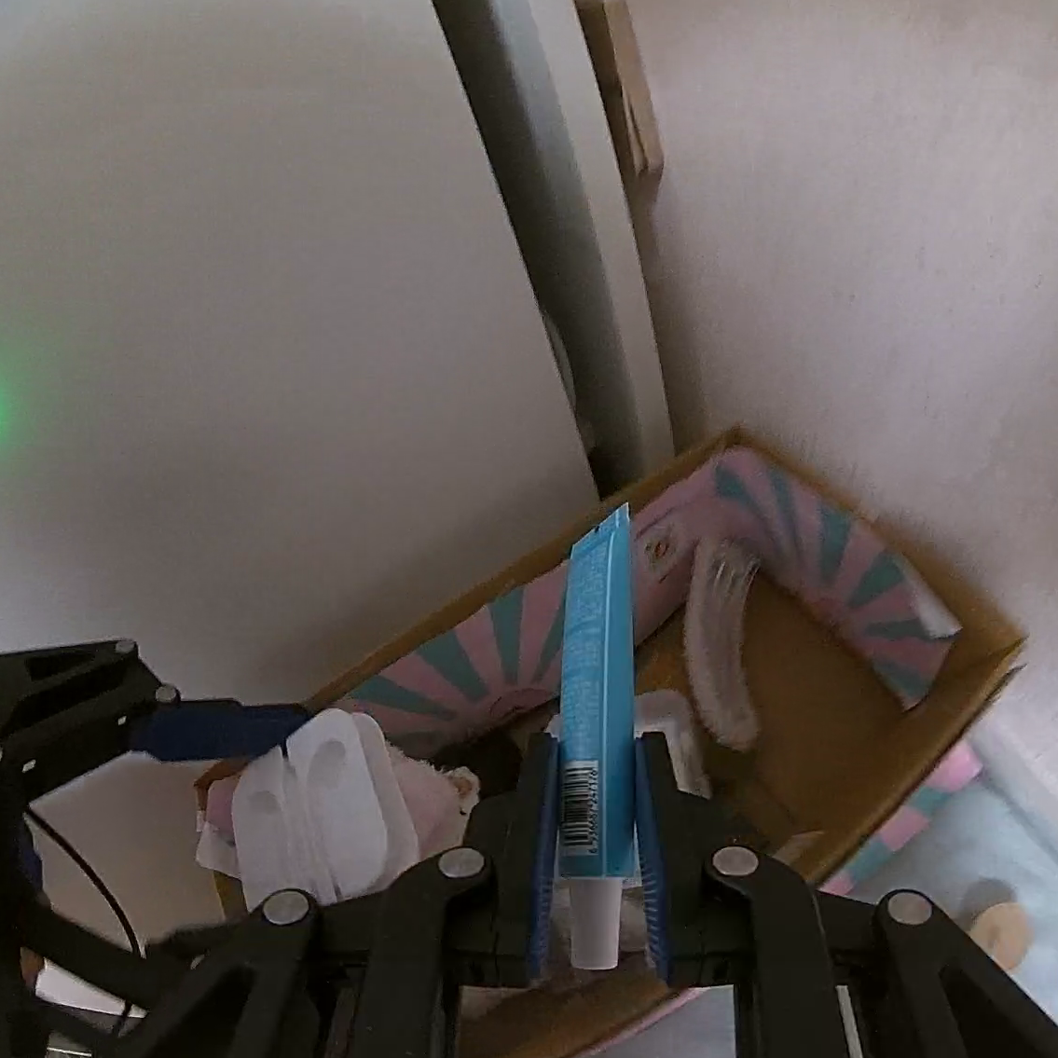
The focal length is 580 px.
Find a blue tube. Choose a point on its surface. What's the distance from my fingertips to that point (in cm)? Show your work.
Where the fingertips would meet: pixel (597, 753), depth: about 12.9 cm
Blue tube: pixel (598, 762), depth: about 11.9 cm
Ahead = object depth - fingertip depth = 11.9 - 12.9 = -1.0 cm
Right of the fingertips: about 0.0 cm
Down from the fingertips: about -0.1 cm
Straight-line distance = sqrt(ahead^2 + right^2 + down^2) = sqrt((-1.0)^2 + 0.0^2 + (-0.1)^2) = 1.0 cm
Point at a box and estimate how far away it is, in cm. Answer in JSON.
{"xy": [872, 653], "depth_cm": 25.3}
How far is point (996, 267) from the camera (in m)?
0.111
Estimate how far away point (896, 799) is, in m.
0.162
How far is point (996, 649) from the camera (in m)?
0.185
